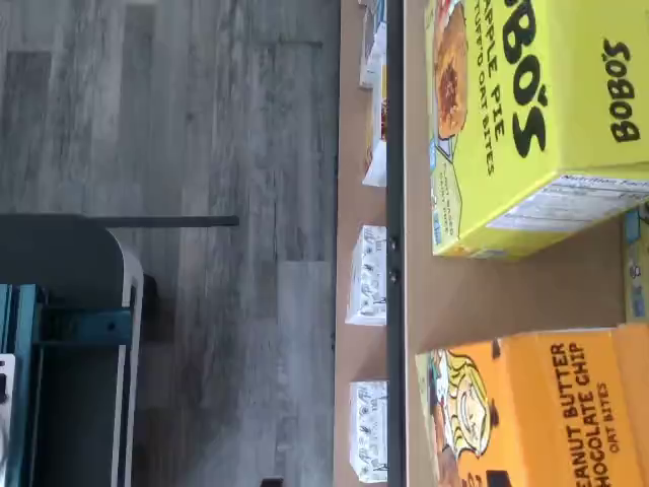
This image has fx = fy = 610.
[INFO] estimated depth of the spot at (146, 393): 102.6 cm
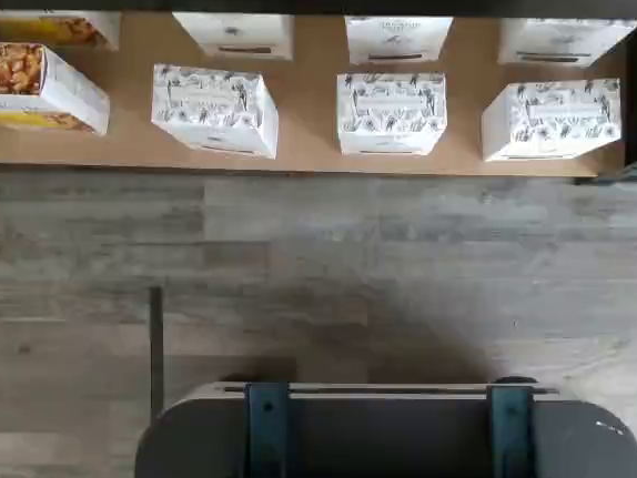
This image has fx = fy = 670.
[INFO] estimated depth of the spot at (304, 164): 94.5 cm
